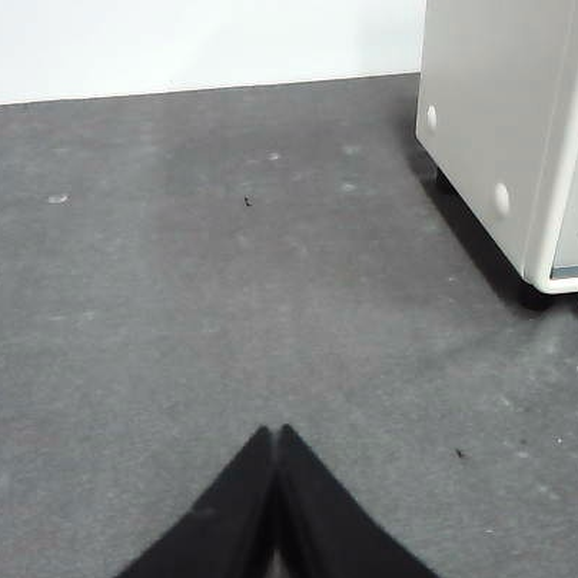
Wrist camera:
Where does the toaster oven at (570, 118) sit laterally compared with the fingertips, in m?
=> 0.120 right
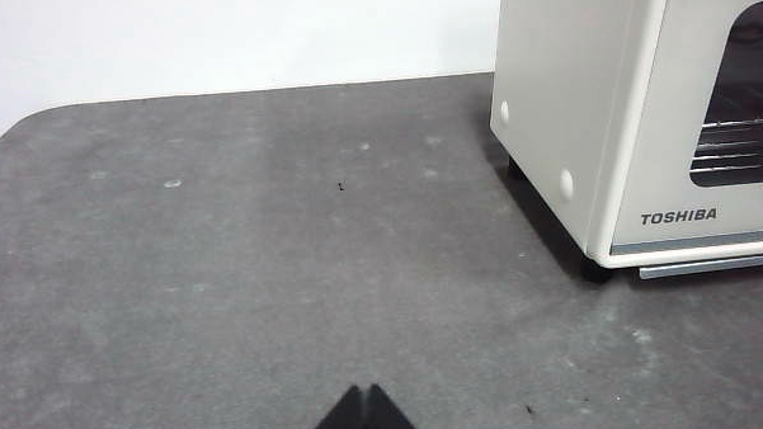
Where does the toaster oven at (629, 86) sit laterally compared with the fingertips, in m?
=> 0.119 right
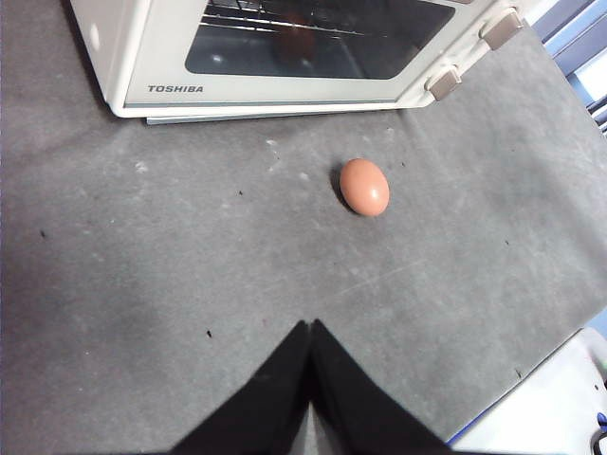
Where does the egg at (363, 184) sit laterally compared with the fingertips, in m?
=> 0.049 right
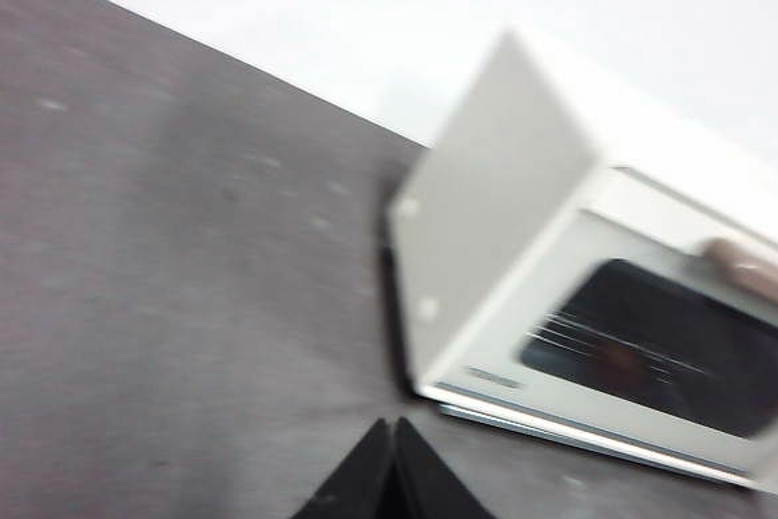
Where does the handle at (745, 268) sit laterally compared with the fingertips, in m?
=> 0.167 right
